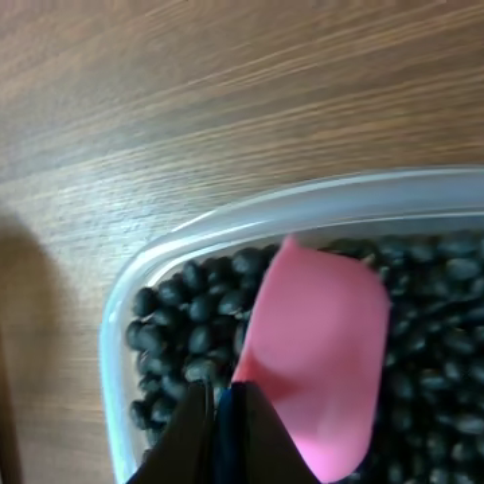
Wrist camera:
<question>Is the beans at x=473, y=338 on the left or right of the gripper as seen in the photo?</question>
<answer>right</answer>
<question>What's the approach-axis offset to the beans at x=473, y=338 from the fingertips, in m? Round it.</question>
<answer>0.04 metres</answer>
